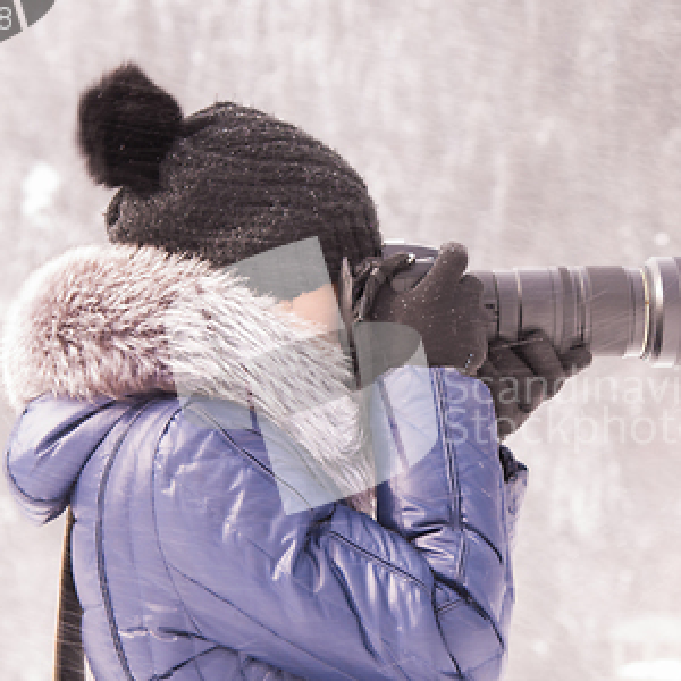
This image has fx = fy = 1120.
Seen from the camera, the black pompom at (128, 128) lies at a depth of 92.5 cm.
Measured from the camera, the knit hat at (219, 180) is 94.1 cm away.
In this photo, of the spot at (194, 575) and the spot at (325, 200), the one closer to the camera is the spot at (194, 575).
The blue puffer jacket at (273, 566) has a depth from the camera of 82.4 cm.
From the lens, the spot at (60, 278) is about 91.4 cm away.
